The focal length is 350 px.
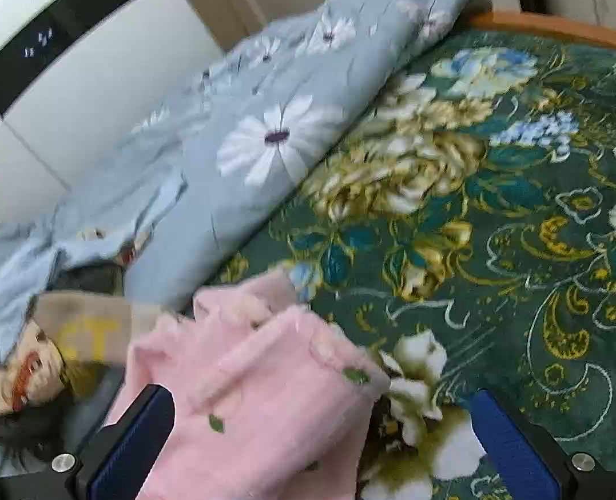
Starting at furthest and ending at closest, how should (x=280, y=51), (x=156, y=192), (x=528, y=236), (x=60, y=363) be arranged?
(x=280, y=51)
(x=156, y=192)
(x=60, y=363)
(x=528, y=236)

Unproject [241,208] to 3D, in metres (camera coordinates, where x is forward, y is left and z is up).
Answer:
(0.456, 0.088, 0.056)

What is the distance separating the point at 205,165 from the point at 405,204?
0.345 meters

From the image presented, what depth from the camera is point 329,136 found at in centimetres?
49.2

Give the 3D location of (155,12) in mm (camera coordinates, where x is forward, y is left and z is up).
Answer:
(1243, 706, 1123)

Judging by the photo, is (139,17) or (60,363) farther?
(139,17)

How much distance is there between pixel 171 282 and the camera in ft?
1.411

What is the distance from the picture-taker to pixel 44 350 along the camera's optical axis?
35.7cm

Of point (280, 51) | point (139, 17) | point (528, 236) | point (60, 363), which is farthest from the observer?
point (139, 17)

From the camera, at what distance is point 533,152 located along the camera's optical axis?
333 mm

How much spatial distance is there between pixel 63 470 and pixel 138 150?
1.032 m

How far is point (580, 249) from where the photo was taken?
0.803 feet

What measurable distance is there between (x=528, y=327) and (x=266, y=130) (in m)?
0.452

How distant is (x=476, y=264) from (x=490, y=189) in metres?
0.098

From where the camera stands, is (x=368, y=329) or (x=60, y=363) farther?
(x=60, y=363)

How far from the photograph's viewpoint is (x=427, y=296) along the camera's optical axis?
295mm

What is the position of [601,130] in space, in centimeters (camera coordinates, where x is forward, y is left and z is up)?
(30.1, -35.6, 16.2)

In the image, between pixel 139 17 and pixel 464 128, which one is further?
pixel 139 17

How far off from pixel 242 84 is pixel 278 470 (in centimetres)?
85.5

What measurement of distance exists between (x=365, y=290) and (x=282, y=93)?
416 millimetres

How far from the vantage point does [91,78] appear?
121.0 centimetres

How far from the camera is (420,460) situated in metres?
0.213

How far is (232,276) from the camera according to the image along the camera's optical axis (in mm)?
437
